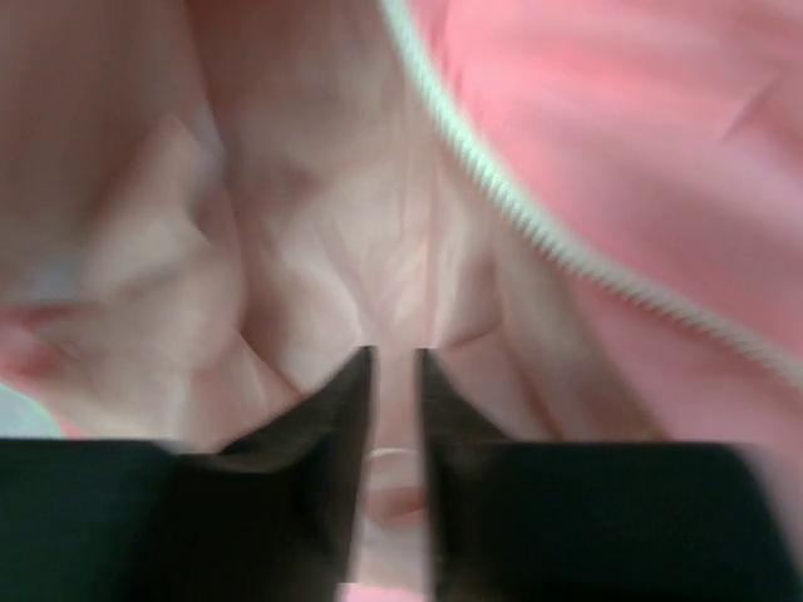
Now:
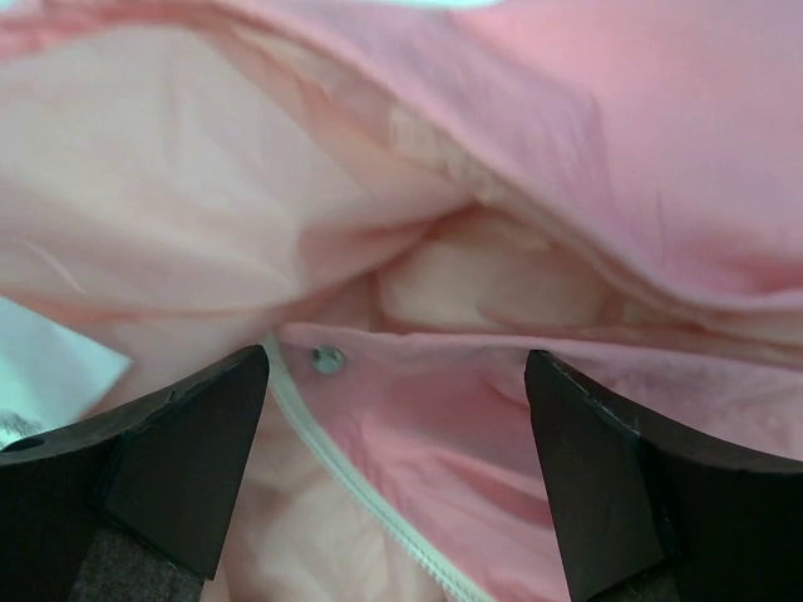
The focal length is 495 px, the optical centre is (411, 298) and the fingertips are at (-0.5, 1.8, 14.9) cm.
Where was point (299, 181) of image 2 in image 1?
out of view
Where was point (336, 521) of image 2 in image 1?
[376, 218]
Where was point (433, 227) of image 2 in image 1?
out of view
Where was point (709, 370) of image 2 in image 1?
out of view
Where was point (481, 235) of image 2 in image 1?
out of view
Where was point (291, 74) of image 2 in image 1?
out of view
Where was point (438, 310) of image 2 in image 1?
out of view
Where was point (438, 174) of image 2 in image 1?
out of view
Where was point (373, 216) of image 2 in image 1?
out of view
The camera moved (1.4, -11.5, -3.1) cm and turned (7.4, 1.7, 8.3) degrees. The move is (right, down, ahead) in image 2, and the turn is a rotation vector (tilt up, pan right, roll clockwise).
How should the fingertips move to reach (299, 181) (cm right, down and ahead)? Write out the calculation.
In image 1: out of view, so can't triangulate
Estimated depth ≈ 15.0 cm
Right of the camera = (x − centre x) × depth / focal length = (299 − 411) × 15.0 / 495 = -3.4 cm
Down from the camera = (y − centre y) × depth / focal length = (181 − 298) × 15.0 / 495 = -3.5 cm
Offset = (right, down, depth) − fingertips = (-3.4, -3.5, 15.0) − (-0.5, 1.8, 14.9) = (-2.9, -5.3, 0.1) cm
Between the fingers? no
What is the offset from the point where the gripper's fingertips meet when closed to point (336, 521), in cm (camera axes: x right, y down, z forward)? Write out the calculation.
In image 1: (376, 218)
Lens distortion: small
With the camera's turn undone = (376, 218) rotated by (-7.4, -1.7, -8.3) degrees = (355, 289)
Shift in y = 289 − 521 = -232 px
Pixels from centre = 289 − 298 = -9 px
Depth = (focal length × move down − pixels from centre × move ahead) / shift = (495 × (-11.5) − (-9) × (-3.1)) / (-232) = (-5692.5 − 27.9) / (-232) = -5720.4 / (-232) = 24.7 cm
Right of the camera = (x − centre x) × depth / focal length = (336 − 411) × 24.7 / 495 = -3.7 cm
Down from the camera = (y − centre y) × depth / focal length = (521 − 298) × 24.7 / 495 = 11.1 cm
Offset = (right, down, depth) − fingertips = (-3.7, 11.1, 24.7) − (-0.5, 1.8, 14.9) = (-3.2, 9.3, 9.8) cm
Between the fingers? no
